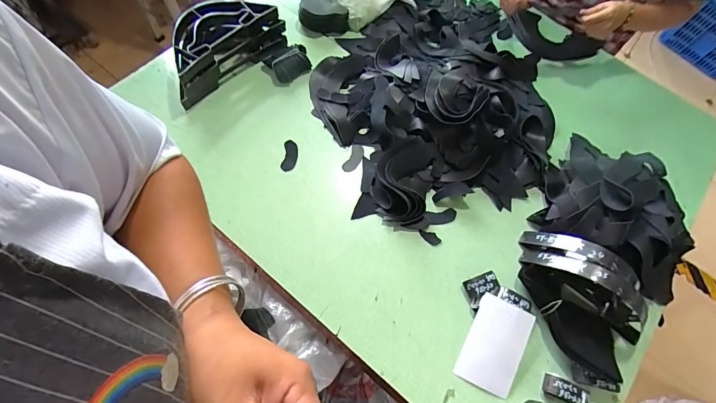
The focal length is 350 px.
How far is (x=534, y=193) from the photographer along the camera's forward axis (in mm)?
789

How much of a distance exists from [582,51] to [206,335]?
1119 mm

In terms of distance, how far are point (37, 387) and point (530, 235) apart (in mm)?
768

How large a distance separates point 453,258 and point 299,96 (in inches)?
19.20

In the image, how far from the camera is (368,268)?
0.701 meters

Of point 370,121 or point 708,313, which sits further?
point 708,313

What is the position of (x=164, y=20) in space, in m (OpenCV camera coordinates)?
(-0.744, -0.694, 1.366)

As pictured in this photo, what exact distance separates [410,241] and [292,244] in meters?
0.238

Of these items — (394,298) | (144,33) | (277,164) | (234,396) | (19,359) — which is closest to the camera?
(19,359)

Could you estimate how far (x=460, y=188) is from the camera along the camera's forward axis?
757 mm

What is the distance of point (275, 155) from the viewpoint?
75.2 cm

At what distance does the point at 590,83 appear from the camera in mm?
935

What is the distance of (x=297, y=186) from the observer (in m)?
0.746

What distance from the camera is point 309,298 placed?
0.661 metres

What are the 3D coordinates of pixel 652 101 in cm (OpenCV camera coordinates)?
(76.5, -25.8, 92.1)

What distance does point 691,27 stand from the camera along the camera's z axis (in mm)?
1926

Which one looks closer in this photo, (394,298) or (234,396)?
(234,396)

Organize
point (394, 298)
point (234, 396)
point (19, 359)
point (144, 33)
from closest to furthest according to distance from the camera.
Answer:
1. point (19, 359)
2. point (234, 396)
3. point (394, 298)
4. point (144, 33)

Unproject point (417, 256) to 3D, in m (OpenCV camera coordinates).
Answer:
(0.119, 0.110, 0.711)

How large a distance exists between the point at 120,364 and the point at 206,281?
10.9cm

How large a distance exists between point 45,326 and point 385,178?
0.618m

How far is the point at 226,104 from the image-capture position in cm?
78.2

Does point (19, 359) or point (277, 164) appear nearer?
point (19, 359)
